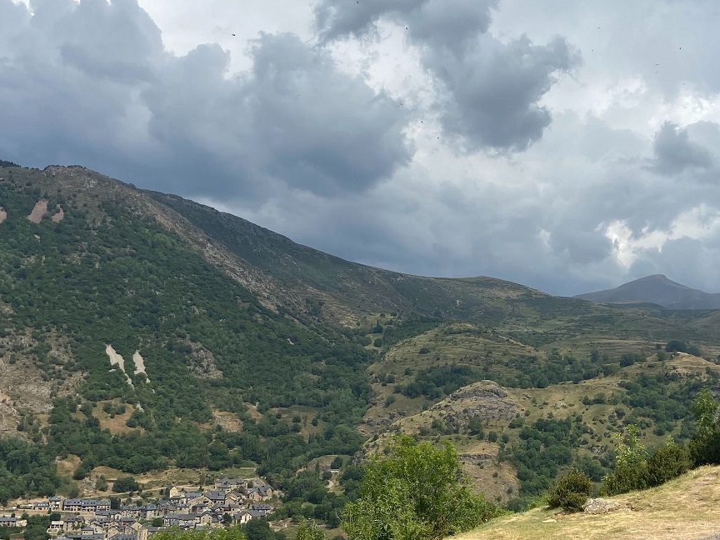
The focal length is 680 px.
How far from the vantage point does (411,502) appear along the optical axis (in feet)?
109

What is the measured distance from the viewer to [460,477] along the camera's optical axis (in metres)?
37.2

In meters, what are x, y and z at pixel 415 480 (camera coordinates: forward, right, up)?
(34.18, 2.94, -10.99)

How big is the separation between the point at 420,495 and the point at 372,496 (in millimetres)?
2926

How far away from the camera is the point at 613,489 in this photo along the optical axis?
2568 centimetres

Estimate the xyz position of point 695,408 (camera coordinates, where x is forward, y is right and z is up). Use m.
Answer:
(41.69, 21.83, -9.05)

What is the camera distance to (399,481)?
111 ft

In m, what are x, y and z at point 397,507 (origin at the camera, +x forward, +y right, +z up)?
(32.47, 1.89, -11.76)

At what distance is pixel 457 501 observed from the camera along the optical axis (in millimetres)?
33814

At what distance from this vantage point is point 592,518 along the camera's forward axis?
2060 centimetres

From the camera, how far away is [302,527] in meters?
32.7

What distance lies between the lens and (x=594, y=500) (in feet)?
73.7

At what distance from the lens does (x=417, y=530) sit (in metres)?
24.5
